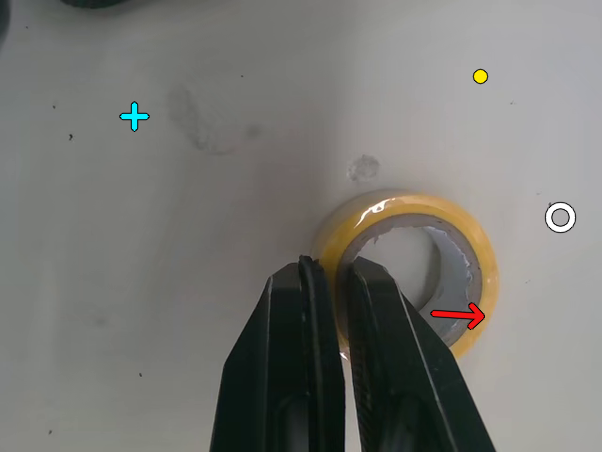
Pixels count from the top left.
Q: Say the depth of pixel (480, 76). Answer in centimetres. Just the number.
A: 9.9
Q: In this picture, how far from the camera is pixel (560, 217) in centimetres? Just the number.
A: 10.6
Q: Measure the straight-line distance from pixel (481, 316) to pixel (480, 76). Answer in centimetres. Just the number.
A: 6.5
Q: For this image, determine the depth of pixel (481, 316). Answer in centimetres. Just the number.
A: 9.7
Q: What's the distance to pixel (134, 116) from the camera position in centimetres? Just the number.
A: 9.6
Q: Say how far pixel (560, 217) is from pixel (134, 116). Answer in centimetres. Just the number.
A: 12.3
